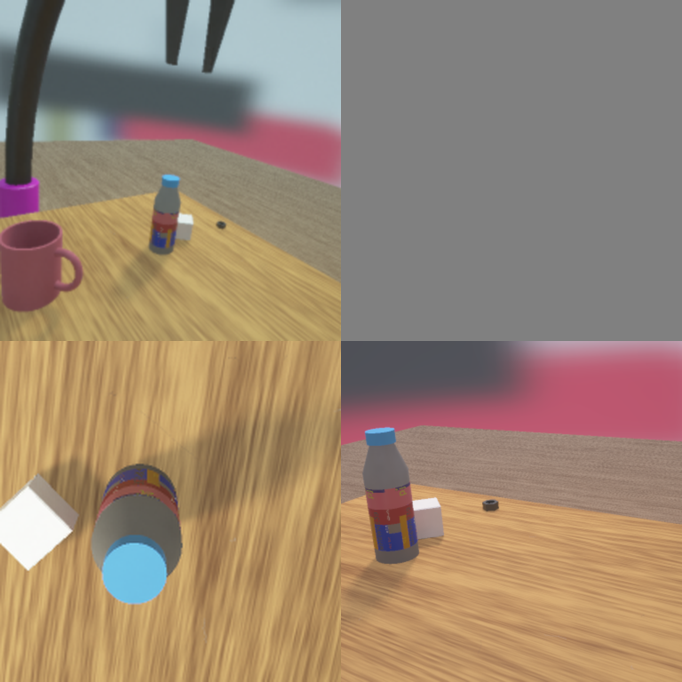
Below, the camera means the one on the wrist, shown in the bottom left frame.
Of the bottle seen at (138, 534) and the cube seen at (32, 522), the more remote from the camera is the cube.
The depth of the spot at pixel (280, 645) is 492mm.
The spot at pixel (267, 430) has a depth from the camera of 452mm.
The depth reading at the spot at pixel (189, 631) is 488mm.
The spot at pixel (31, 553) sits 431mm from the camera.
